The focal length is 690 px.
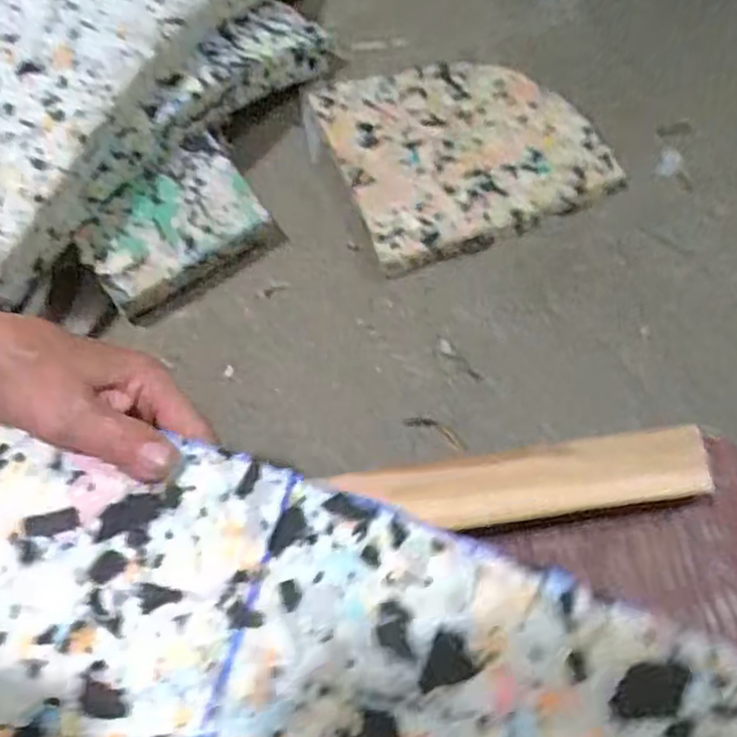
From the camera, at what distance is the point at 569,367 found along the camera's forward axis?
1.924 feet

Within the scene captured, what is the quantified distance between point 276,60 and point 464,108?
199mm

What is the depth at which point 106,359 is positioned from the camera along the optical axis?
1.145ft

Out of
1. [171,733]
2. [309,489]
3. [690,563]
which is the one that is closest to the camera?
[171,733]

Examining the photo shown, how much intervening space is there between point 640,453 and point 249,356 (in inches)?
12.72

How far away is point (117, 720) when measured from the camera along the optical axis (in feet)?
0.896

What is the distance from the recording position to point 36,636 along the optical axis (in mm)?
290

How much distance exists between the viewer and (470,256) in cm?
63.3

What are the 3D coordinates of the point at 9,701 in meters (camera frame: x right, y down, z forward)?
(-0.144, 0.134, 0.279)

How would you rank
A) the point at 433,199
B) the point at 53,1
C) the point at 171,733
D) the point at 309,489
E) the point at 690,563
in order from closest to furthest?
the point at 171,733 < the point at 309,489 < the point at 690,563 < the point at 53,1 < the point at 433,199

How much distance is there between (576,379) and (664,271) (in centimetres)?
14.0

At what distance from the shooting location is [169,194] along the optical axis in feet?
1.995

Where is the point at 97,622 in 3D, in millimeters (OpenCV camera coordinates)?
(-114, 107, 292)

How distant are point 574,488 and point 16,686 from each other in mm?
322

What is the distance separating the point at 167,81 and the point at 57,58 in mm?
89

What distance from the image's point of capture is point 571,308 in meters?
0.609

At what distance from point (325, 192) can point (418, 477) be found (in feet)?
1.161

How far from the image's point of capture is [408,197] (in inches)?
25.64

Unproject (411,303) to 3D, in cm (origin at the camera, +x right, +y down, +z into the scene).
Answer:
(3.8, -5.7, 61.2)

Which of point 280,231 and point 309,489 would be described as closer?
point 309,489

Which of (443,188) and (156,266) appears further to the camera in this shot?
(443,188)

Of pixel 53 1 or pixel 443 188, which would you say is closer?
pixel 53 1

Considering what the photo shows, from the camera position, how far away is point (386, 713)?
0.949 feet
